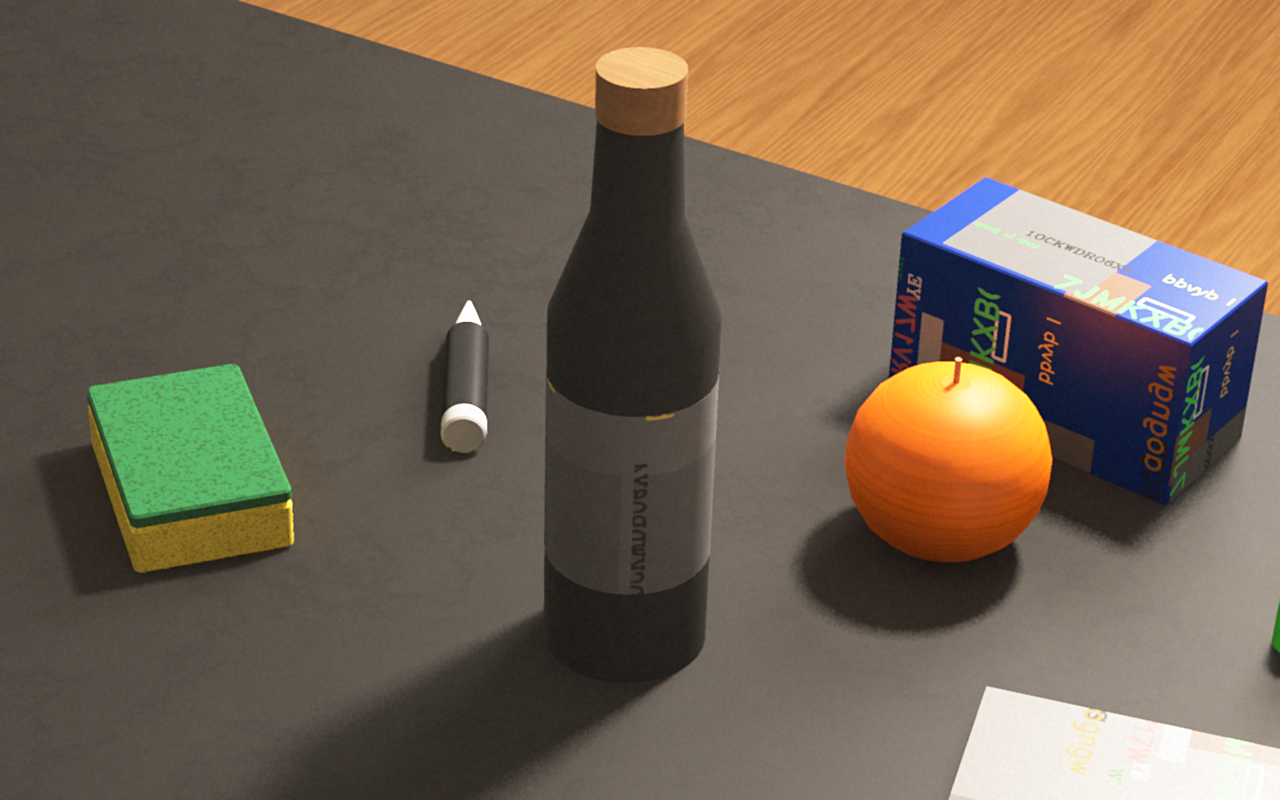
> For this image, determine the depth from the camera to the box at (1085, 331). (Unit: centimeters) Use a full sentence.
The camera sees the box at (1085, 331) at a depth of 108.9 centimeters.
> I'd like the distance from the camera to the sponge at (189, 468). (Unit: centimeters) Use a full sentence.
The sponge at (189, 468) is at a depth of 105.7 centimeters.
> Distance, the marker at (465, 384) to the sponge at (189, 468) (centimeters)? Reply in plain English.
Straight-line distance, the marker at (465, 384) to the sponge at (189, 468): 12.8 centimeters.
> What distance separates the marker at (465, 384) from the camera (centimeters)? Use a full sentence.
The image puts the marker at (465, 384) at a depth of 112.9 centimeters.
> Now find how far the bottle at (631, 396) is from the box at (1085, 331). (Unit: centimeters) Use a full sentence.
Taking depth into account, the box at (1085, 331) and the bottle at (631, 396) are 23.9 centimeters apart.
